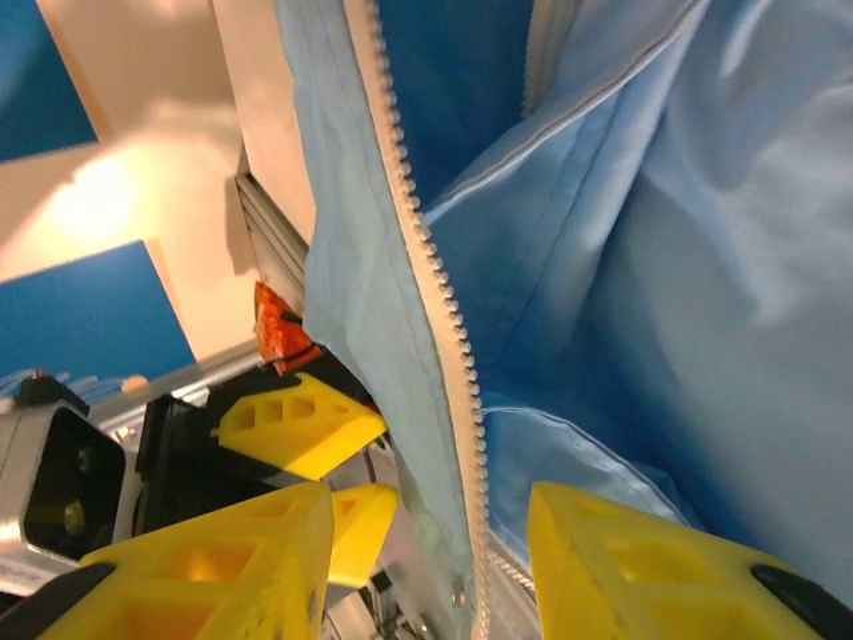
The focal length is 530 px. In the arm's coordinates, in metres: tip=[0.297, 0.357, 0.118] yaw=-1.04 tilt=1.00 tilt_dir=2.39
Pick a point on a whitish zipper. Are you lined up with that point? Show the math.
Whitish zipper: pixel (469, 396)
Where the gripper would land if lowered vertically: (740, 317)
Gap right in the picture ≈ -0.022 m
Gap up in the picture ≈ -0.007 m
Picture right, in the arm's axes = (cos(yaw), sin(yaw)) = (cos(-1.04), sin(-1.04)) = (0.506, -0.862)
Picture up, in the arm's axes = (-sin(yaw), cos(yaw)) = (0.862, 0.506)
Move = gap right × picture right + gap up × picture up = -0.022 × (0.506, -0.862) + (-0.007) × (0.862, 0.506) = (-0.017, 0.015) m
Goal = tip + move = (0.297, 0.357) + (-0.017, 0.015) = (0.280, 0.372) m
Distance to move = √((-0.017)² + 0.015²) = 0.023 m
Lined up (within 0.02 m)? 0.023 ≥ 0.02, so no
